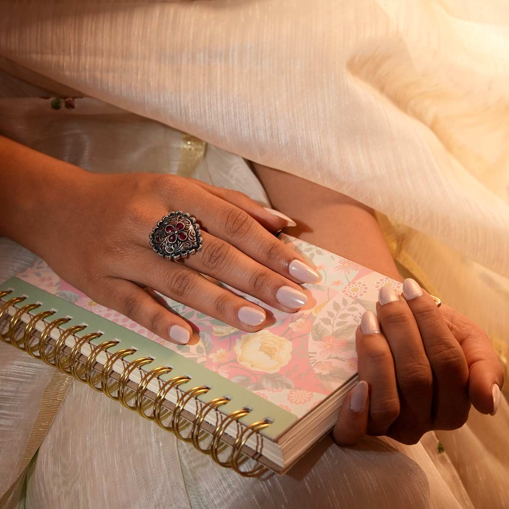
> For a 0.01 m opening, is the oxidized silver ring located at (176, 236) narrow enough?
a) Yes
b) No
b
